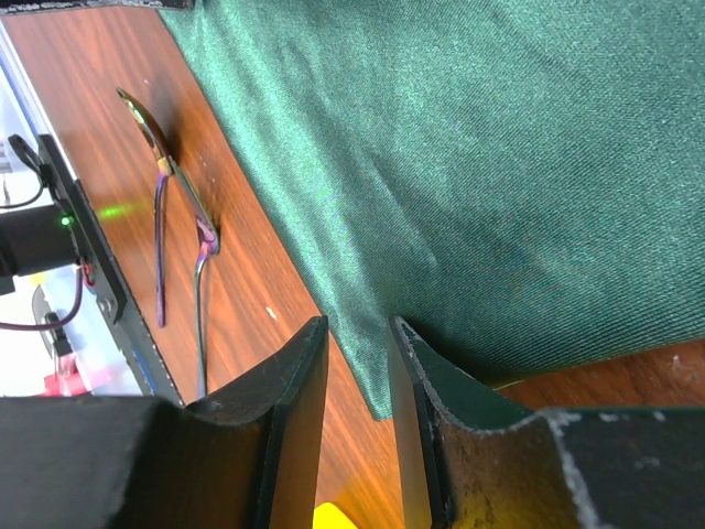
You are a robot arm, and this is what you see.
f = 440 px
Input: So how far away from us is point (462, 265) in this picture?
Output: I'd say 12.1 cm.
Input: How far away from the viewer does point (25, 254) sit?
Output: Looks like 39.6 cm.
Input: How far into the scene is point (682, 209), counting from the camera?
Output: 8.0 cm, roughly.
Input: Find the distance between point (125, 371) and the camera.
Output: Its depth is about 51.7 cm.
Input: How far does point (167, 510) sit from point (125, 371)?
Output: Close to 56.0 cm.
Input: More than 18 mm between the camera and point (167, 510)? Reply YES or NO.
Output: YES
